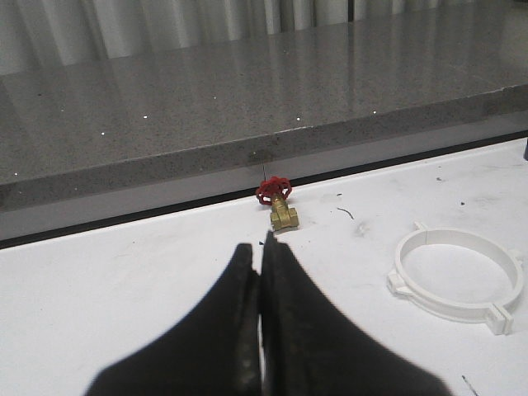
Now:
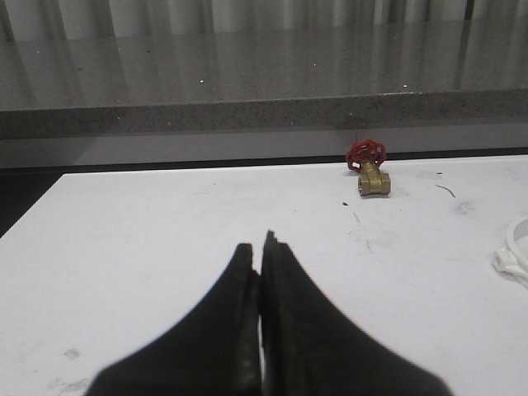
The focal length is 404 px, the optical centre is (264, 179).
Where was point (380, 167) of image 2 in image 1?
[288, 198]
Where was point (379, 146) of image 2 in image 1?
[284, 182]
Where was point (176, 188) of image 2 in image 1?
[95, 254]
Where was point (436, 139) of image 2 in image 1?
[333, 161]
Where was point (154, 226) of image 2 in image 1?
[78, 305]
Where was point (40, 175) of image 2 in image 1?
out of view
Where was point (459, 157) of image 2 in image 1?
[355, 174]
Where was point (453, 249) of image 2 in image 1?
[355, 276]
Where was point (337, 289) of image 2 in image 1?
hidden
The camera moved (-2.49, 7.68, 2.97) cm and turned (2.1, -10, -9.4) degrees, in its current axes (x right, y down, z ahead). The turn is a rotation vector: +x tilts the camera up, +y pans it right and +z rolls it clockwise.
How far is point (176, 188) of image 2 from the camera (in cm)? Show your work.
In image 1: (95, 254)
Lens distortion: small
Without the rotation = (95, 254) rotated by (-2.1, 10, 9.4) degrees = (162, 243)
Disparity in y = 243 - 188 = 55 px
Pixels from centre = 243 - 179 = 64 px
Depth = (focal length * move down - pixels from centre * move ahead) / disparity = (404 * 7.68 - 64 * 2.97) / 55 = (3102.72 - 190.08) / 55 = 2912.64 / 55 = 53.0 cm
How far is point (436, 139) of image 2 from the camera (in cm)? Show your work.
In image 1: (333, 161)
Lens distortion: small
Without the rotation = (333, 161) rotated by (-2.1, 10, 9.4) degrees = (409, 193)
Disparity in y = 193 - 139 = 54 px
Pixels from centre = 193 - 179 = 14 px
Depth = (focal length * move down - pixels from centre * move ahead) / disparity = (404 * 7.68 - 14 * 2.97) / 54 = (3102.72 - 41.58) / 54 = 3061.14 / 54 = 56.7 cm
